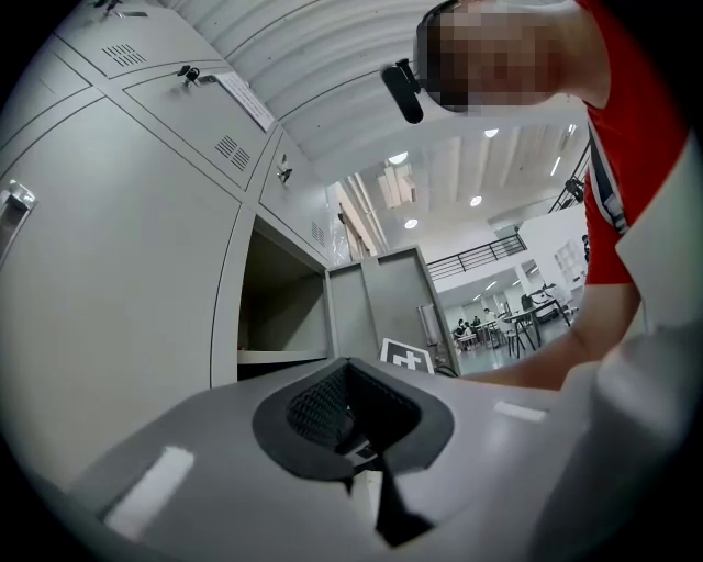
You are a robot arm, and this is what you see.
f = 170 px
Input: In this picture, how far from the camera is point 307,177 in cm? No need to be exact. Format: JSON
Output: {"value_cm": 51}
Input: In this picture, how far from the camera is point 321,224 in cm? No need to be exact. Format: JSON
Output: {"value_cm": 51}
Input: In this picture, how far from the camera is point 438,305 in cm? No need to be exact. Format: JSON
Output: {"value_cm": 34}
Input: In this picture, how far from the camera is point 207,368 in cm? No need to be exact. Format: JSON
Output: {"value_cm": 12}
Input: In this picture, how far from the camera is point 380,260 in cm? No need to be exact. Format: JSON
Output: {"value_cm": 43}
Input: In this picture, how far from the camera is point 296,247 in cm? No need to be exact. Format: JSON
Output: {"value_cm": 35}
